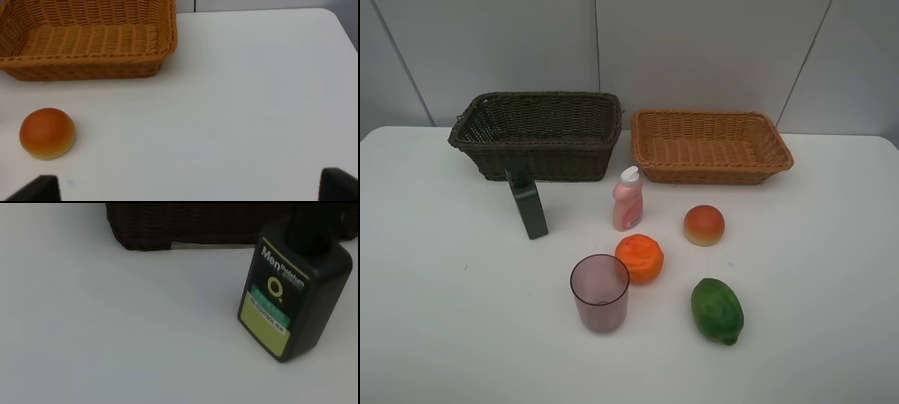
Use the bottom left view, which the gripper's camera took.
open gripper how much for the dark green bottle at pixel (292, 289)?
6.5 centimeters
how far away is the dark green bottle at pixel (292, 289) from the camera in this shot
38.2 centimeters
